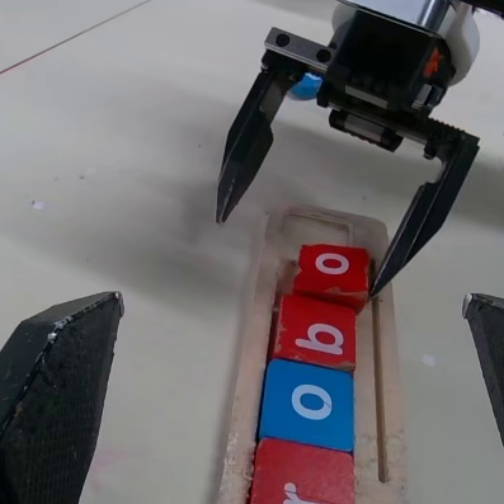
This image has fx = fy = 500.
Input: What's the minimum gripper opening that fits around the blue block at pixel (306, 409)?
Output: 1.2 inches.
